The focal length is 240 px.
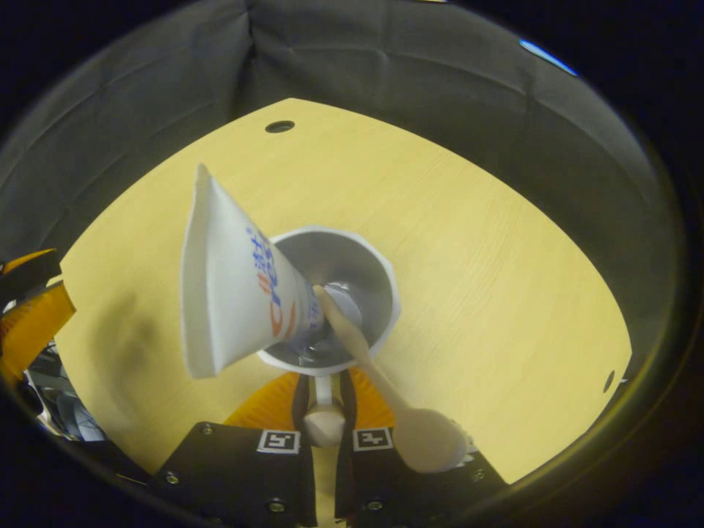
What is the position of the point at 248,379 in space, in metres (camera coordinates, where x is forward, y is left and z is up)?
(0.165, 0.083, -0.108)

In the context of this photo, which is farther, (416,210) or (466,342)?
(416,210)

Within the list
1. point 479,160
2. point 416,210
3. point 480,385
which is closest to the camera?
point 480,385

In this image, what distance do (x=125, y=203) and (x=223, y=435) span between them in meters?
0.43

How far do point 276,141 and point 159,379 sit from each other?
381 mm

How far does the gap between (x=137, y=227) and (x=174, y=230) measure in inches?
3.25

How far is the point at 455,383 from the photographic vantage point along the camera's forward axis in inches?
7.09

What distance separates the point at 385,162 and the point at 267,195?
158 mm

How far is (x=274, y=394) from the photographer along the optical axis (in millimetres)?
97

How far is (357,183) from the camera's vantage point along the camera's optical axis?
271mm

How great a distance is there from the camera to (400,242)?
239 millimetres

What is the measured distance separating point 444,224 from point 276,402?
0.25m

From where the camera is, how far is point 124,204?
9.89 inches

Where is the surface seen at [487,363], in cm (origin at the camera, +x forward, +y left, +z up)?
(19.0, -13.6, -10.2)

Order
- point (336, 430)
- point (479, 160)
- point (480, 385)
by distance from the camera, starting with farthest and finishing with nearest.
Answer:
point (479, 160)
point (480, 385)
point (336, 430)

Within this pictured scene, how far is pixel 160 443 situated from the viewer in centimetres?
11.5

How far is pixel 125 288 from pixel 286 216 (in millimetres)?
226

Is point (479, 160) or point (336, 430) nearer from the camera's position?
point (336, 430)

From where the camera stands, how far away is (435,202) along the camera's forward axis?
0.877ft

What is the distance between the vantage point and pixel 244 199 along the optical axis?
252 millimetres

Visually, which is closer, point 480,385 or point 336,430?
point 336,430

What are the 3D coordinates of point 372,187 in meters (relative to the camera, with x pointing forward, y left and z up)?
(0.270, -0.027, 0.102)

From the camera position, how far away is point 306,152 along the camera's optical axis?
0.29 metres
